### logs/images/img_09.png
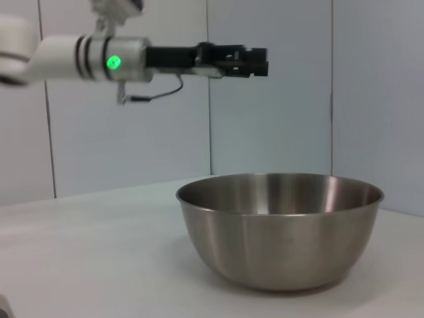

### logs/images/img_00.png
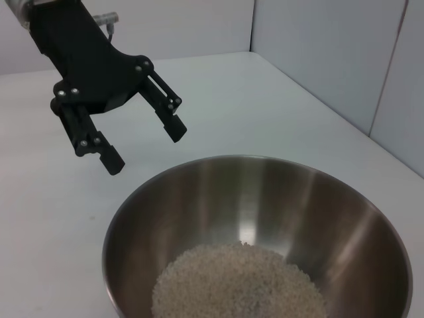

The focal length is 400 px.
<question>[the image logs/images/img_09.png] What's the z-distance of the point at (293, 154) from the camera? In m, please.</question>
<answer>About 0.85 m.</answer>
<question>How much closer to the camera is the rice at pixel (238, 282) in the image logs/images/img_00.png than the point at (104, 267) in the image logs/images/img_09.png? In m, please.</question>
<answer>0.13 m.</answer>
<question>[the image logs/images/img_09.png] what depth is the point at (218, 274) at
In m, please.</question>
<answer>About 0.42 m.</answer>
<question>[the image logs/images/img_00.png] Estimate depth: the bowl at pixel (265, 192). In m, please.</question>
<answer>About 0.40 m.</answer>
